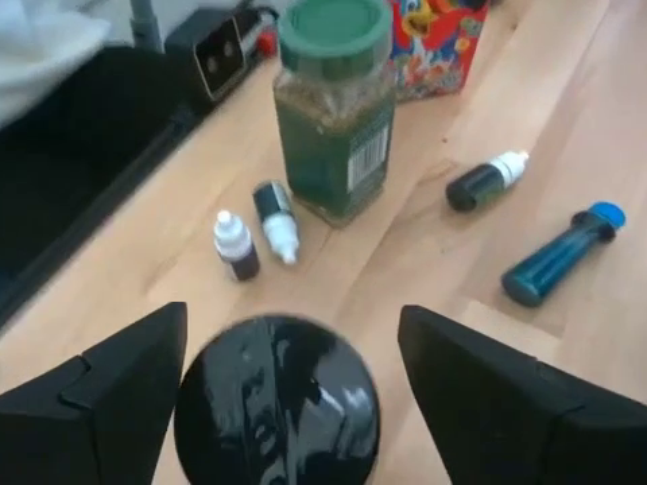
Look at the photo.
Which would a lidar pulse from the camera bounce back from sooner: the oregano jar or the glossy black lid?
The glossy black lid.
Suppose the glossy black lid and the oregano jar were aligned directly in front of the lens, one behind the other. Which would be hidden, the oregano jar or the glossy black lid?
The oregano jar.
